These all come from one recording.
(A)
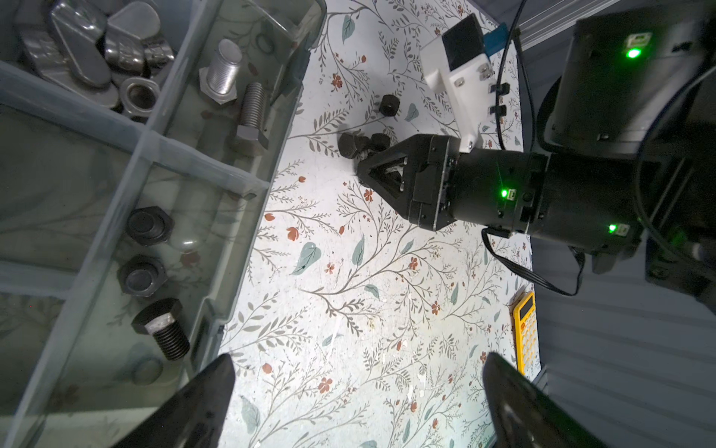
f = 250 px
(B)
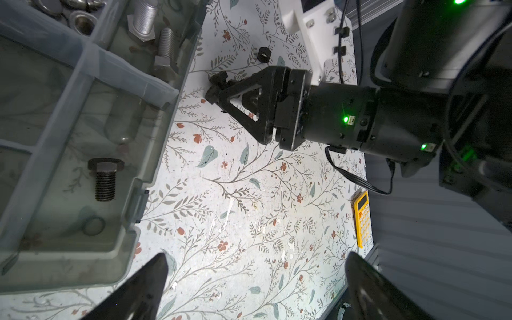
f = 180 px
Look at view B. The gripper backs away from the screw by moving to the right.
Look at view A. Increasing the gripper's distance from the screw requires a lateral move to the right.
